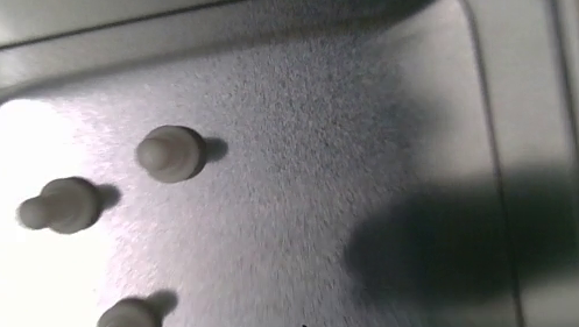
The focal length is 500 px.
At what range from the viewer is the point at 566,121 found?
0.10 metres

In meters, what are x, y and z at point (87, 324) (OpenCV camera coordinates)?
(-0.059, 0.047, 0.143)

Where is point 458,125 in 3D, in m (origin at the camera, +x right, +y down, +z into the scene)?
(0.048, -0.011, 0.143)

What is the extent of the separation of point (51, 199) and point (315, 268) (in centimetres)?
7.4

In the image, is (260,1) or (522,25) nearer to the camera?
(522,25)

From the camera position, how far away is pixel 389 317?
0.14 m

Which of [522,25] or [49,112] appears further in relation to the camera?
[49,112]

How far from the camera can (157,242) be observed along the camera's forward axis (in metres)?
0.14

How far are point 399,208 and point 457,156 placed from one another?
0.02 metres

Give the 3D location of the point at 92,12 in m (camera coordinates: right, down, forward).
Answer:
(-0.050, -0.038, 0.128)

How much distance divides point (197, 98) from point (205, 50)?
1.4cm

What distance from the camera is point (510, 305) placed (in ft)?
0.47

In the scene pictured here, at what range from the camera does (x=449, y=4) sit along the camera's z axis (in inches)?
5.60

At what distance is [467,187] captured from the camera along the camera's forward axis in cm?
14.3

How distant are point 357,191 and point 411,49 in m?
0.04

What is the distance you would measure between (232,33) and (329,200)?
5.5 cm

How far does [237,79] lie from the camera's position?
142 mm

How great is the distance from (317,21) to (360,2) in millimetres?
13

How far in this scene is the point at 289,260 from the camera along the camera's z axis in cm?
14.3

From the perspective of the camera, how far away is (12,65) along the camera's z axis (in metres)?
0.14
